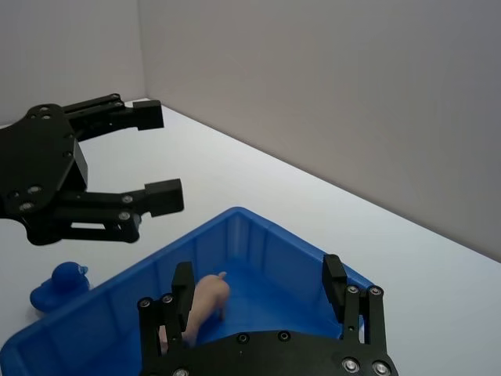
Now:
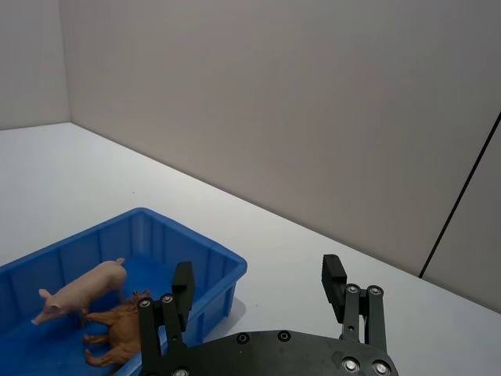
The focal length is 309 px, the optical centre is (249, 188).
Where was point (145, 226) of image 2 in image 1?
[242, 228]
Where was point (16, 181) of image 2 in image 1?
[103, 164]
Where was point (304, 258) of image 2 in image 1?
[426, 269]
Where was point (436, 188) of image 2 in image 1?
out of view
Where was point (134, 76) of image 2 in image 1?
[214, 45]
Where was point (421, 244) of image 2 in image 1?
out of view
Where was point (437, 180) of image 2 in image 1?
out of view
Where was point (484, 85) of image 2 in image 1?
out of view
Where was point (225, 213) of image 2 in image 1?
[322, 205]
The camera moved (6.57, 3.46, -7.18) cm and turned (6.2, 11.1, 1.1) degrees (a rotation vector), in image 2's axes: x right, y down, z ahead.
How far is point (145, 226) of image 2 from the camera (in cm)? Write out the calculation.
Match in image 1: (242, 228)
Lens distortion: small
Corrected for the turn = (242, 228) rotated by (-6.2, -11.1, -1.1) degrees = (181, 265)
Parallax in y = 265 − 226 = 39 px
Pixels from centre = 265 − 188 = 77 px
Depth = (focal length × move down − pixels from centre × move ahead) / parallax = (309 × 3.46 − 77 × (-7.18)) / 39 = (1069.14 − (-552.86)) / 39 = 1622 / 39 = 41.6 cm
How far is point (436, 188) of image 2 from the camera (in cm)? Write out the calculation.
Match in image 1: out of view, so can't triangulate
Estimated depth ≈ 44.0 cm
